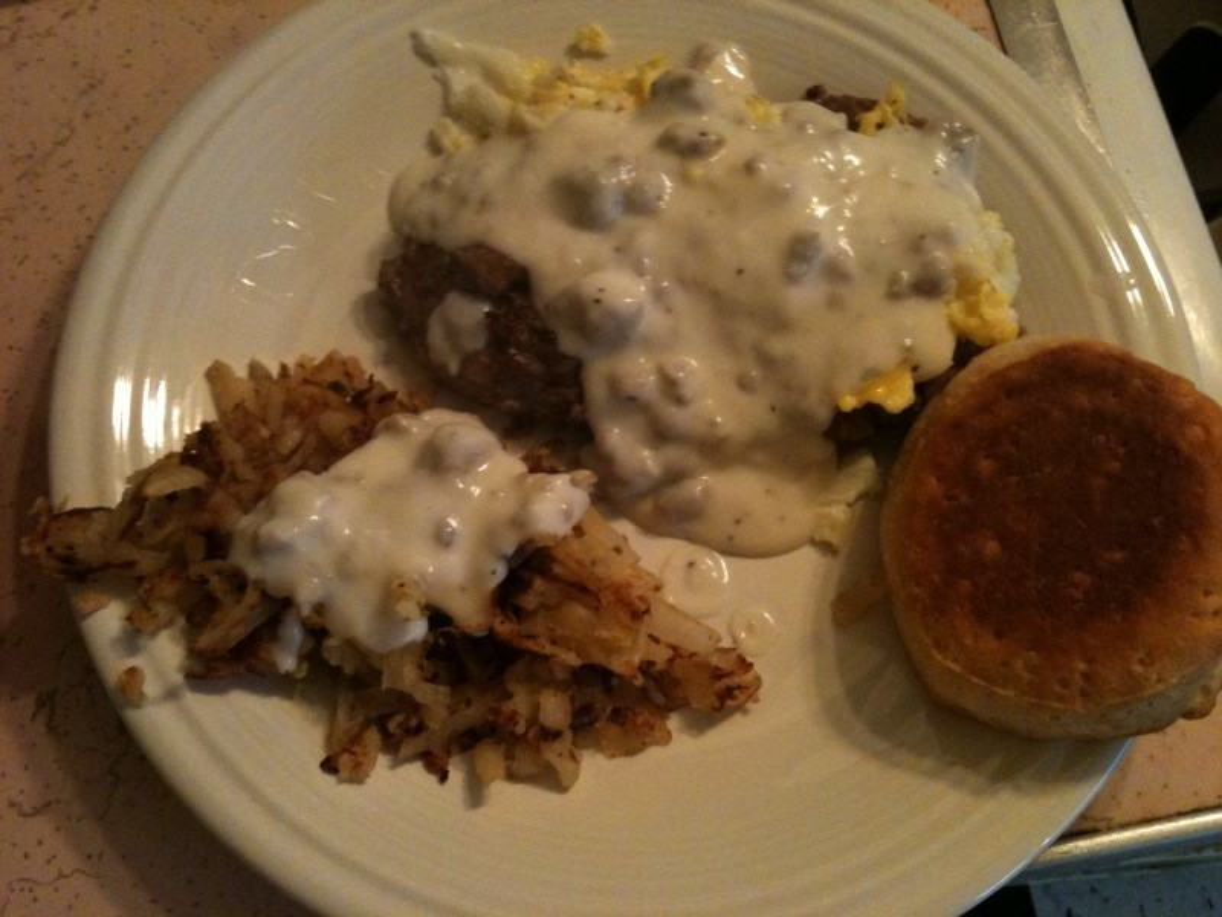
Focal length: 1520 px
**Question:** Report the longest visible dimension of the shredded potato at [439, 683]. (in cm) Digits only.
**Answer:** 14.8

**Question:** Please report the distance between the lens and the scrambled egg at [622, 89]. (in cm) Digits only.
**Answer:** 38.3

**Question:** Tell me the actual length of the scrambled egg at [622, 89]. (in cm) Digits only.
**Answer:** 16.5

